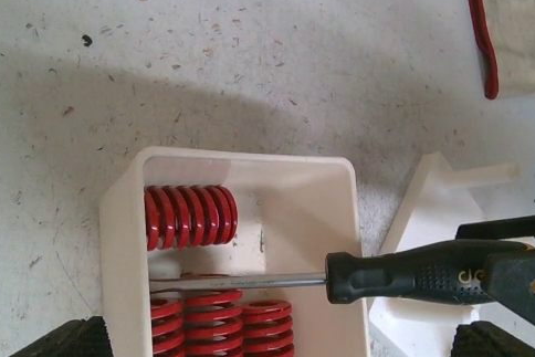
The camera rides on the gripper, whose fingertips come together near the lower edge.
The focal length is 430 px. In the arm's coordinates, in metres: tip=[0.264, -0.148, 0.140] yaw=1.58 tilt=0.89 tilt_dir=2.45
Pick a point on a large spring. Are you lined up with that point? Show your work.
Large spring: pixel (195, 216)
Spot straight below the gripper: (106, 309)
Gap right in the picture ≈ 0.027 m
Gap up in the picture ≈ 0.043 m
Picture right, in the arm's axes = (cos(yaw), sin(yaw)) = (cos(1.58), sin(1.58)) = (-0.009, 1.000)
Picture up, in the arm's axes = (-sin(yaw), cos(yaw)) = (-1.000, -0.009)
Move = gap right · picture right + gap up · picture up = 0.027 · (-0.009, 1.000) + 0.043 · (-1.000, -0.009) = (-0.043, 0.027) m
Goal = tip + move = (0.264, -0.148) + (-0.043, 0.027) = (0.221, -0.121) m
Length of the move = √((-0.043)² + 0.027²) = 0.051 m
Lined up (within 0.02 m)? 0.051 ≥ 0.02, so no
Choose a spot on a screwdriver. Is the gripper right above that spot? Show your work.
Screwdriver: pixel (441, 272)
Spot straight below the gripper: (106, 309)
Gap right in the picture ≈ 0.095 m
Gap up in the picture ≈ 0.016 m
Picture right, in the arm's axes = (cos(yaw), sin(yaw)) = (cos(1.58), sin(1.58)) = (-0.009, 1.000)
Picture up, in the arm's axes = (-sin(yaw), cos(yaw)) = (-1.000, -0.009)
Move = gap right · picture right + gap up · picture up = 0.095 · (-0.009, 1.000) + 0.016 · (-1.000, -0.009) = (-0.017, 0.095) m
Goal = tip + move = (0.264, -0.148) + (-0.017, 0.095) = (0.247, -0.053) m
Length of the move = √((-0.017)² + 0.095²) = 0.097 m
Lined up (within 0.02 m)? 0.097 ≥ 0.02, so no
